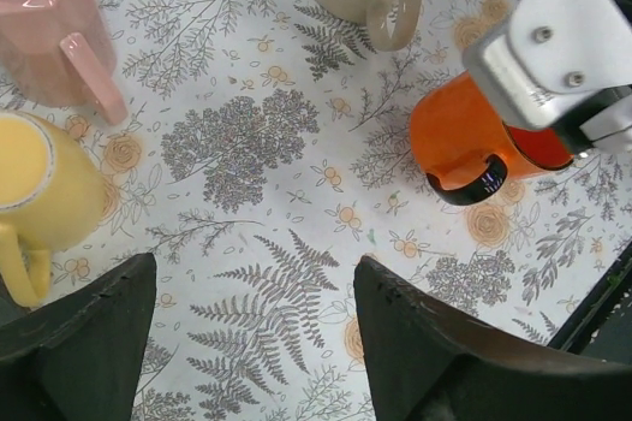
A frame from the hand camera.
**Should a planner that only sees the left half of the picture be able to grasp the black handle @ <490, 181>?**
No.

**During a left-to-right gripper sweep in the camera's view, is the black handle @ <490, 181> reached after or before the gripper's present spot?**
After.

